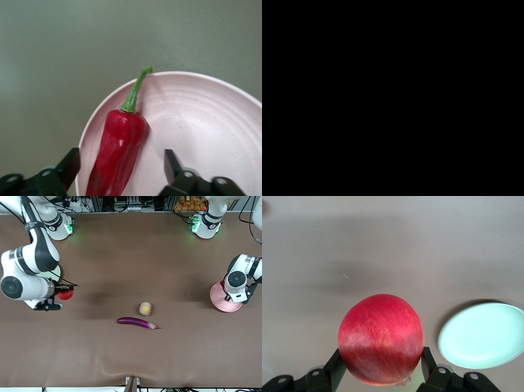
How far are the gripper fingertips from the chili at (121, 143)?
About 1.2 in.
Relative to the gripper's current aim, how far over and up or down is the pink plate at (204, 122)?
Right: 3.1 in, then up: 1.6 in.
